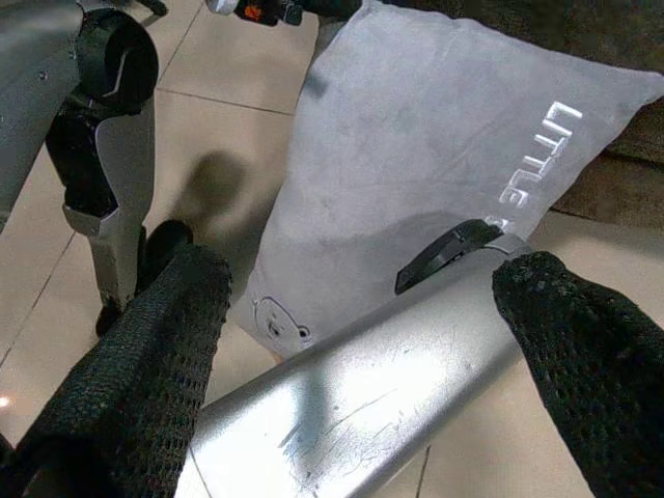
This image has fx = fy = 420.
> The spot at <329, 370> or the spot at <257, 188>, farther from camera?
The spot at <257, 188>.
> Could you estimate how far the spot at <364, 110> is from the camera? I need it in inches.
12.2 inches.
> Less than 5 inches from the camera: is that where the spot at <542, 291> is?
Yes.
